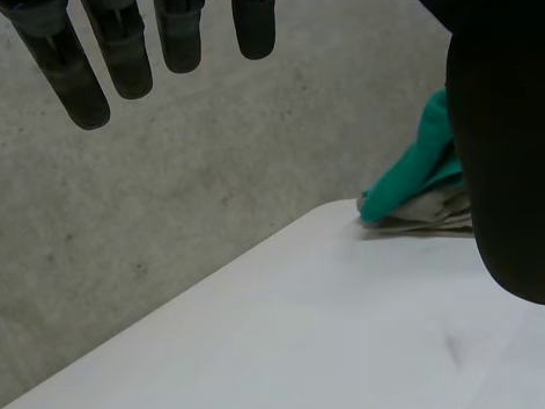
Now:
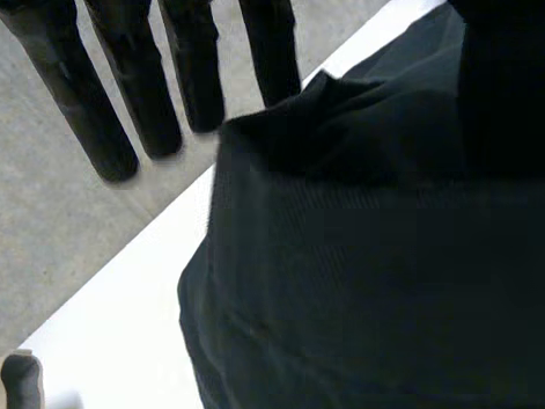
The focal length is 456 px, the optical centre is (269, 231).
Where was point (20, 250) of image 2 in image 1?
out of view
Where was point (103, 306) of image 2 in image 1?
out of view
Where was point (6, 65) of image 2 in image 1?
out of view
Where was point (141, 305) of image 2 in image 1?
out of view
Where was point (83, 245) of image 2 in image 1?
out of view
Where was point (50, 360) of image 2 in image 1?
out of view
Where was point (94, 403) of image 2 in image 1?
out of view
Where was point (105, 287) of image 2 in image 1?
out of view
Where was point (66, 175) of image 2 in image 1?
out of view
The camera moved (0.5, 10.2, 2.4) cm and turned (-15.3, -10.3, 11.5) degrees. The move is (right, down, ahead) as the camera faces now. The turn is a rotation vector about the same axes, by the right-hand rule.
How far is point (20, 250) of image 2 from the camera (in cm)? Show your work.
In image 1: out of view, so can't triangulate
Depth ~ 61.1 cm
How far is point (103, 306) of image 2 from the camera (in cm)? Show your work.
In image 1: out of view, so can't triangulate
Depth ~ 51.2 cm
